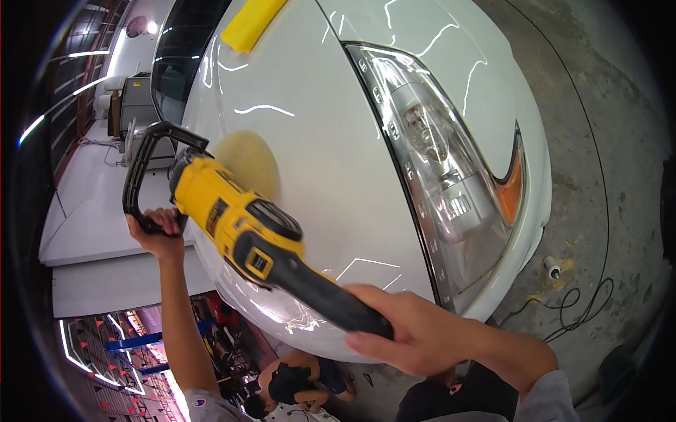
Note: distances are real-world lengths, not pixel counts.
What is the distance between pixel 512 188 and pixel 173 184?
0.503 metres

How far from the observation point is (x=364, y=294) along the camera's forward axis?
193mm

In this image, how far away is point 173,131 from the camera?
21.1cm

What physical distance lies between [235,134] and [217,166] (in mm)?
133

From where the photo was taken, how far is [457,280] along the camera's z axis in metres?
0.366

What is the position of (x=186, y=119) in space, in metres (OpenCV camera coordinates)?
(-0.814, -0.458, 0.794)

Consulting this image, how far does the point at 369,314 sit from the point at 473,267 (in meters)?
0.302

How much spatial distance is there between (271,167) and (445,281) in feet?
1.183

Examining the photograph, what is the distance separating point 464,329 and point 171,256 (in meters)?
0.414

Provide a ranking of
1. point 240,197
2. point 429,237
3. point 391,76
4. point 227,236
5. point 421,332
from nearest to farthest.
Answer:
point 421,332 < point 227,236 < point 240,197 < point 391,76 < point 429,237

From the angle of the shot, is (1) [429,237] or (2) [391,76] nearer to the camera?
(2) [391,76]

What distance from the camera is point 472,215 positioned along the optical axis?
270 millimetres

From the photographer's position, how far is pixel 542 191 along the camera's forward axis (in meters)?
0.296

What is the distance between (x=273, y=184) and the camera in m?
0.357

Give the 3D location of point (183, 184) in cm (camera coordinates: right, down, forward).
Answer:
(-22.2, -3.5, 22.8)

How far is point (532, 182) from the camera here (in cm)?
27.5

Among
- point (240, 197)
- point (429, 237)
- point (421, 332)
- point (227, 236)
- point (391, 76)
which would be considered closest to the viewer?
point (421, 332)

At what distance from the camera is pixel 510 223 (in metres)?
0.275

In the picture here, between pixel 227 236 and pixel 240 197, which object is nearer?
pixel 227 236

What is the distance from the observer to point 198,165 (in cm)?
23.7

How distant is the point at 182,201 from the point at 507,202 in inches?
18.82

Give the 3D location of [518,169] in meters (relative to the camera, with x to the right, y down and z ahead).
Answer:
(0.263, -0.063, 0.254)

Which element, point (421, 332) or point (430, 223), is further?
point (430, 223)
